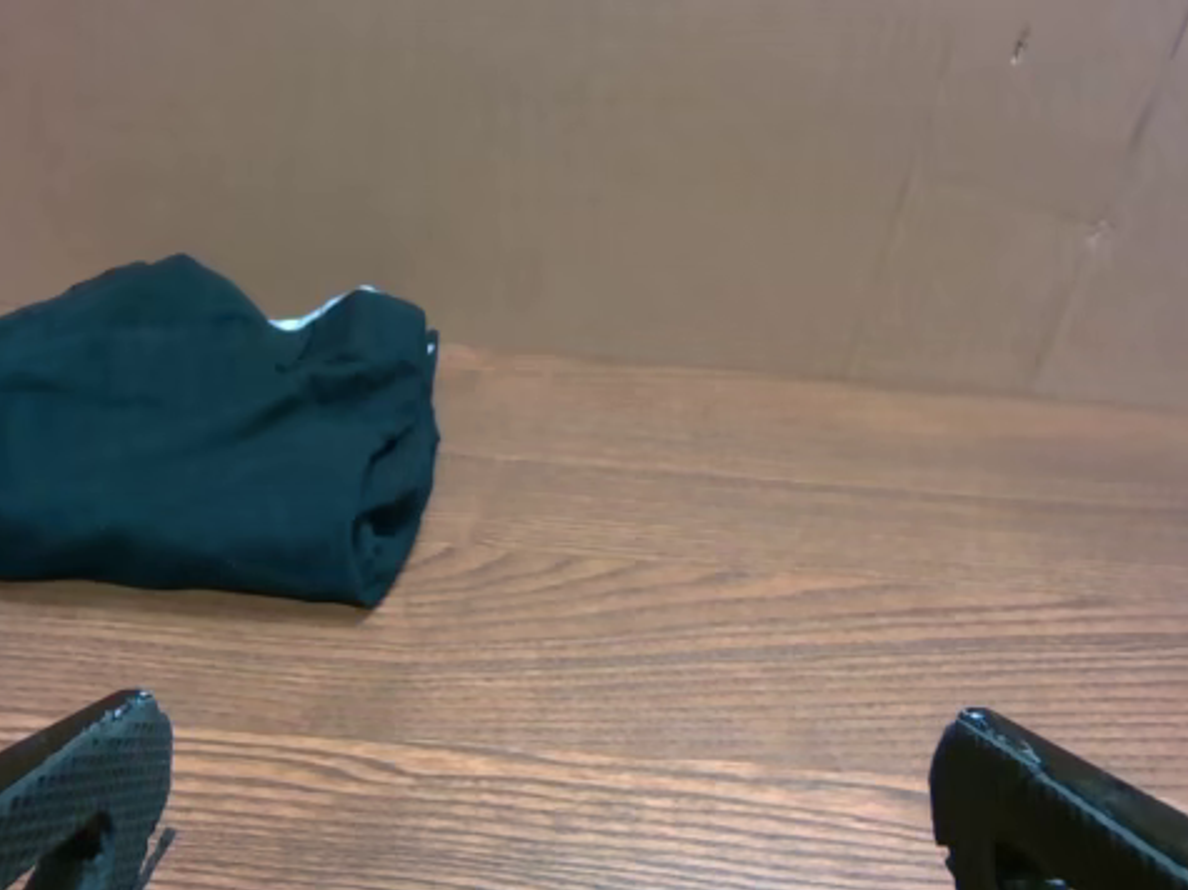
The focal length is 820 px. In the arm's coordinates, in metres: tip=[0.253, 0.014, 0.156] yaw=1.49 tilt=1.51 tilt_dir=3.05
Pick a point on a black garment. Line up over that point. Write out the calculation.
Black garment: at (141, 441)
Going straight down, the gripper lands: below the image
Error right in the image ≈ -0.187 m
Error up in the image ≈ 0.274 m
Image right, in the arm's axes = (cos(yaw), sin(yaw)) = (cos(1.49), sin(1.49)) = (0.081, 0.997)
Image up, in the arm's axes = (-sin(yaw), cos(yaw)) = (-0.997, 0.081)
Move = error right × image right + error up × image up = -0.187 × (0.081, 0.997) + 0.274 × (-0.997, 0.081) = (-0.288, -0.164) m
Target = tip + move = (0.253, 0.014) + (-0.288, -0.164) = (-0.035, -0.150) m
Distance to move = √((-0.288)² + (-0.164)²) = 0.331 m
Lined up to begin with (within 0.02 m)? 0.331 ≥ 0.02, so no
